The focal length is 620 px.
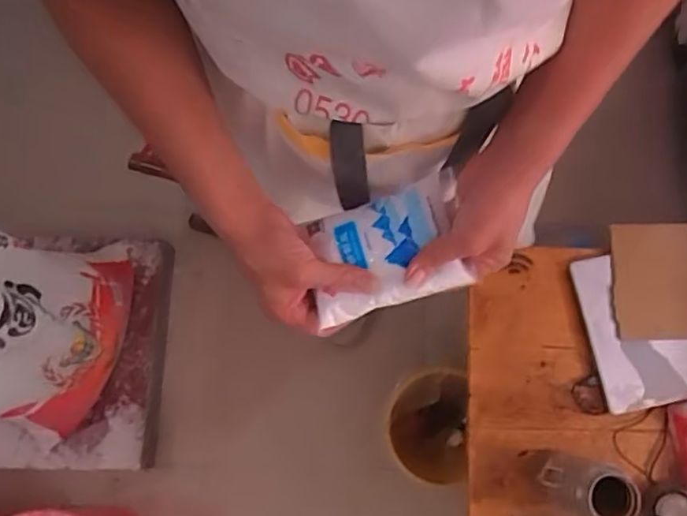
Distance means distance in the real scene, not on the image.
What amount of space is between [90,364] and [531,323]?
34.26 inches

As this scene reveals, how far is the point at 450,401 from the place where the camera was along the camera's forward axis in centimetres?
143.2

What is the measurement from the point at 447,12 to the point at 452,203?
318 mm

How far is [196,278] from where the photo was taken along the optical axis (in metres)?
1.642

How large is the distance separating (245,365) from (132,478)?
0.377 metres

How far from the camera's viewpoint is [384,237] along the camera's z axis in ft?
1.915

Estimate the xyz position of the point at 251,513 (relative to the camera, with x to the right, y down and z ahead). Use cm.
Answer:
(-22.3, 62.2, 153.9)

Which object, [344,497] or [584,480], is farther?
[344,497]

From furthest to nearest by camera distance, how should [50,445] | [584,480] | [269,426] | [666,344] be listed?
[269,426], [50,445], [666,344], [584,480]

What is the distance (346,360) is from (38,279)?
81.2 centimetres

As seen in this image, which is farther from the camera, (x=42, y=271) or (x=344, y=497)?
(x=344, y=497)

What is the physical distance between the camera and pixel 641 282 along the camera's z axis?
0.991 metres

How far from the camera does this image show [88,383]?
1.326 m

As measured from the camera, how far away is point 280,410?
5.396ft

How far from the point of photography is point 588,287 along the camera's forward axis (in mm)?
999

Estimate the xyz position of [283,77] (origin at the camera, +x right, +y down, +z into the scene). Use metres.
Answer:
(-0.047, -0.143, 0.498)

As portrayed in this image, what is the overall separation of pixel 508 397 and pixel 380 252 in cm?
52.8

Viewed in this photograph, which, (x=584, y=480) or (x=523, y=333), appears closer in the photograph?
(x=584, y=480)

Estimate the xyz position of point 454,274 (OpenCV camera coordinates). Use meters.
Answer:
(0.104, 0.015, 0.573)

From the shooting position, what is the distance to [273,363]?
5.483ft

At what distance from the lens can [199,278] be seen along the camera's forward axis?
1.649 meters

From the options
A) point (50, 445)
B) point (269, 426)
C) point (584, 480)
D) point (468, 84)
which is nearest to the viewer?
point (468, 84)

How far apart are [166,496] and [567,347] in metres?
1.012
